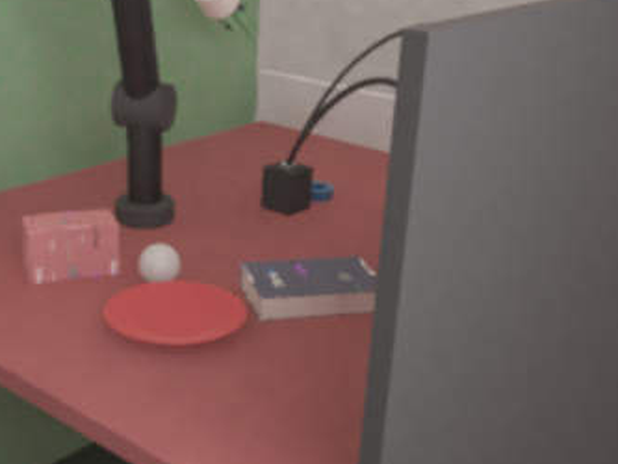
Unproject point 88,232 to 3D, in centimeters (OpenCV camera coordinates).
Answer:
(-30.3, 0.1, 127.8)

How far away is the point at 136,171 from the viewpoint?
1.47 metres

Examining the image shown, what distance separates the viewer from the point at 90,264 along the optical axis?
129.6 centimetres

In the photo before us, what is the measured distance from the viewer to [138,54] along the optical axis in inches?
54.20

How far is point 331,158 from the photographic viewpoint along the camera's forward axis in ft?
6.23

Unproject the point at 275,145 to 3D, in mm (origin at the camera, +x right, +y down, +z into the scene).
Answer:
(-70, -178, 1966)

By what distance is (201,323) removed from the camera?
1.18 m

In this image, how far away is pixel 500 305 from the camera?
2.730 ft

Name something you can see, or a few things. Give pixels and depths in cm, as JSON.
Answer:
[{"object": "book", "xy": [309, 286], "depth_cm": 124.5}, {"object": "plate", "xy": [175, 312], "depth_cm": 120.8}, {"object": "ball", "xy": [158, 264], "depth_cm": 126.1}, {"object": "box", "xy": [71, 245], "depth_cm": 127.5}]

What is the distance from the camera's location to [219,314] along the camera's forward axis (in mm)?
1205

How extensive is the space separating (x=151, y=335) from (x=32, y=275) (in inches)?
9.06

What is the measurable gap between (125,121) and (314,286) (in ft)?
1.40

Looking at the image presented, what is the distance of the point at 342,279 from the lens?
4.179 ft

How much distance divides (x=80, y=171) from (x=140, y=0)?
0.49m
